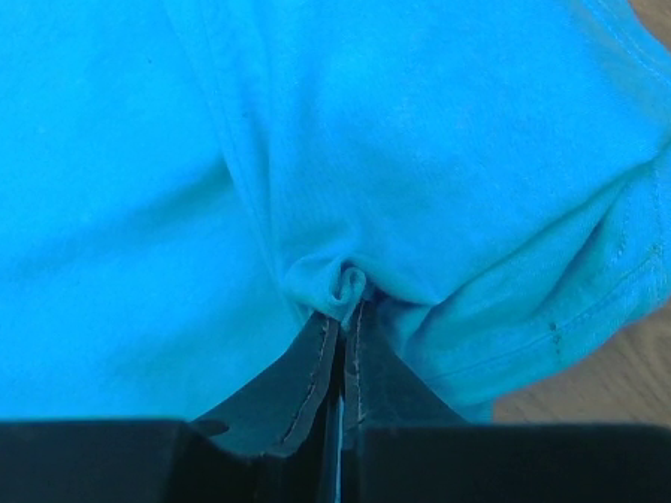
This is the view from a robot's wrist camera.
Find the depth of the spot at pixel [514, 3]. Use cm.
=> 14.7
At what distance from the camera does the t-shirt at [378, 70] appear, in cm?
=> 14.6
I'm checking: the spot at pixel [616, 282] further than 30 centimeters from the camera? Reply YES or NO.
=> NO.
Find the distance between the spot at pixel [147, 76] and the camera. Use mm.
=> 177
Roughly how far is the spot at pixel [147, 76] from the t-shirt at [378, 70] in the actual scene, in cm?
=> 7.4
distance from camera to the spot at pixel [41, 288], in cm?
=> 17.7
